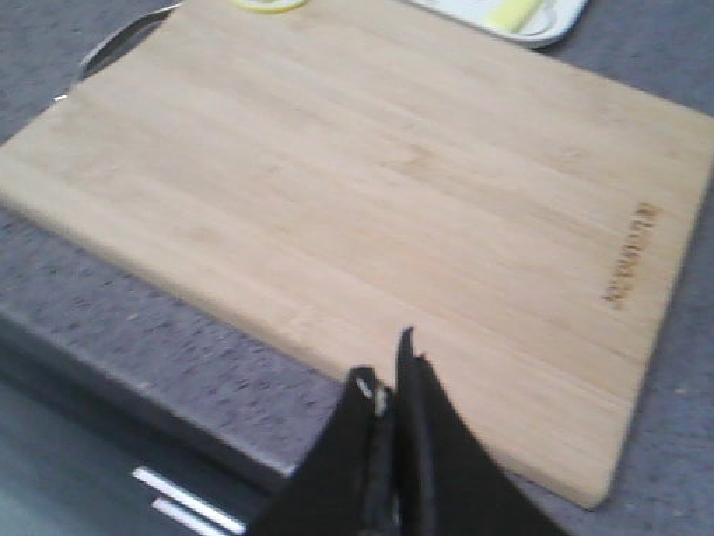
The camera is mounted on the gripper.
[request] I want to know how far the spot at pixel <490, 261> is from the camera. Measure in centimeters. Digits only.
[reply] 32.9
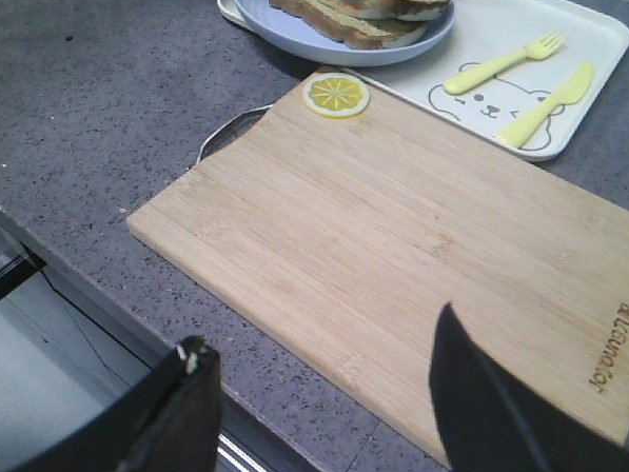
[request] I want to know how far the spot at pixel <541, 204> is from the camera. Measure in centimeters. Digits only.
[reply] 39.1
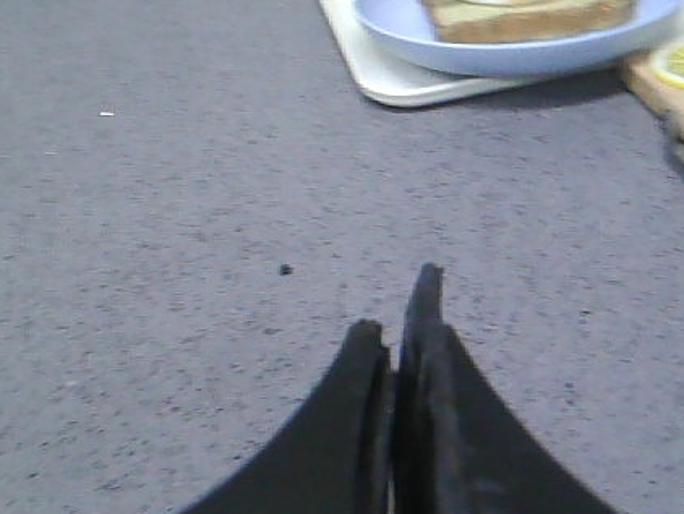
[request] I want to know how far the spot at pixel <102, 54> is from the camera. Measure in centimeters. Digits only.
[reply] 60.6
